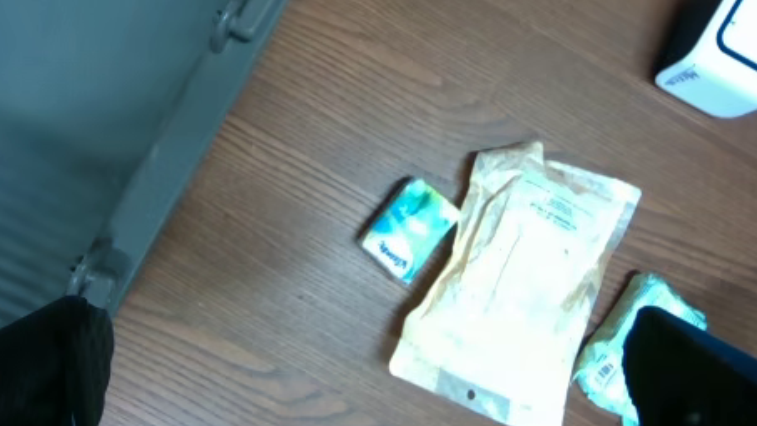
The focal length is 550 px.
- How close are the fingertips to the beige pouch at (495,328), distance-wise? Roughly is fine.
- 377 mm
- left or right to line up w/ the small teal packet at (416,219)?
- Right
